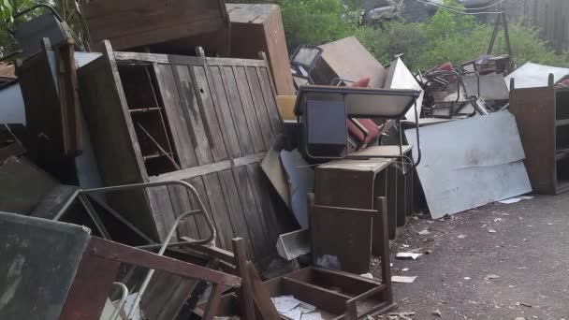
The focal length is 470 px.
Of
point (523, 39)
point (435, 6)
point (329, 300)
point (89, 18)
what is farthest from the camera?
point (435, 6)

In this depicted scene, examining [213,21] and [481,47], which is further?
[481,47]

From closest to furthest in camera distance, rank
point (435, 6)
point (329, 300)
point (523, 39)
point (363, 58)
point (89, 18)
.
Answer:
1. point (329, 300)
2. point (89, 18)
3. point (363, 58)
4. point (523, 39)
5. point (435, 6)

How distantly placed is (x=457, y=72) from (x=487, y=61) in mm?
2977

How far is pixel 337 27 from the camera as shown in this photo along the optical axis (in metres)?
10.3

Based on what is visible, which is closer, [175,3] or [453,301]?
[453,301]

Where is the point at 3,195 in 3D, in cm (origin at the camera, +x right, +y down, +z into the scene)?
(-197, 25, 333)

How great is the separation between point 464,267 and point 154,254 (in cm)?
303

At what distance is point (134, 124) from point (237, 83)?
3.28 ft

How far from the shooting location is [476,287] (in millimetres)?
3510

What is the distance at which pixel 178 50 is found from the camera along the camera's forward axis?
462cm

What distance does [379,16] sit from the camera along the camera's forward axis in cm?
1723

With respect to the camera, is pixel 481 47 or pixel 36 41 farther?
pixel 481 47

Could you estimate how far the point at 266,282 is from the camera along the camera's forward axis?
10.7 ft

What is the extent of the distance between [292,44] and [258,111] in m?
5.58

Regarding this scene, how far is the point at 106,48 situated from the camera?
3209 millimetres

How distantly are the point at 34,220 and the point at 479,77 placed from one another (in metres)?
7.63

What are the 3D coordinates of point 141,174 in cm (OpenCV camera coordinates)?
(-97, 10, 323)

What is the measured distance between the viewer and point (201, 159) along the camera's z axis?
369 centimetres

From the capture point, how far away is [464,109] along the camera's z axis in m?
6.76

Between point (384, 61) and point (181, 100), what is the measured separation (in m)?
10.5

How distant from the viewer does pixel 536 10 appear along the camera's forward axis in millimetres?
16734

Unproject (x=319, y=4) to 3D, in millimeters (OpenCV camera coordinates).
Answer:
(741, -3291, 10031)
